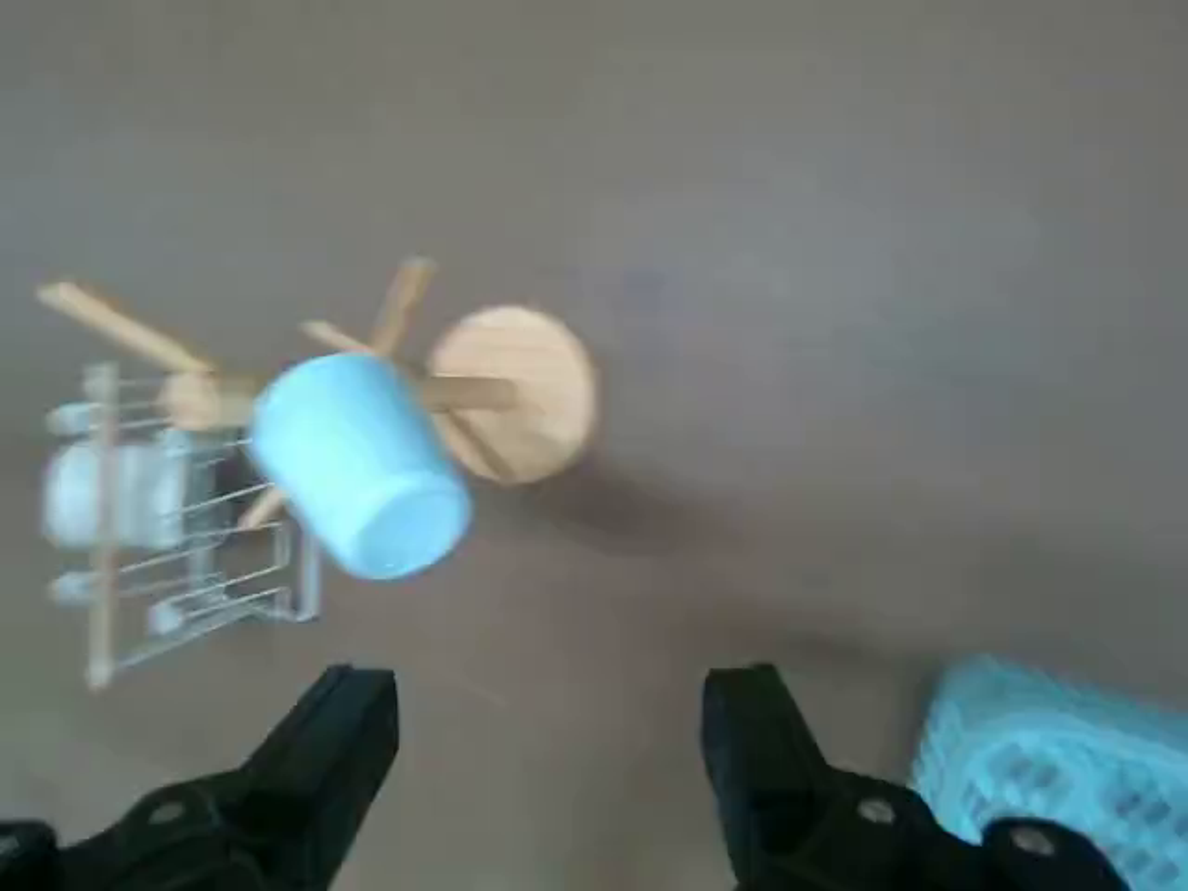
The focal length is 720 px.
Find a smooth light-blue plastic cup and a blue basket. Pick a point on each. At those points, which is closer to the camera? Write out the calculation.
Smooth light-blue plastic cup: pixel (344, 437), depth: about 29.8 cm
Blue basket: pixel (1107, 789), depth: about 52.2 cm
Comparison: 29.8 < 52.2
Answer: smooth light-blue plastic cup
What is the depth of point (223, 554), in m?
0.722
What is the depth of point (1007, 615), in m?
0.531
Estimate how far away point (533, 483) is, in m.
0.623
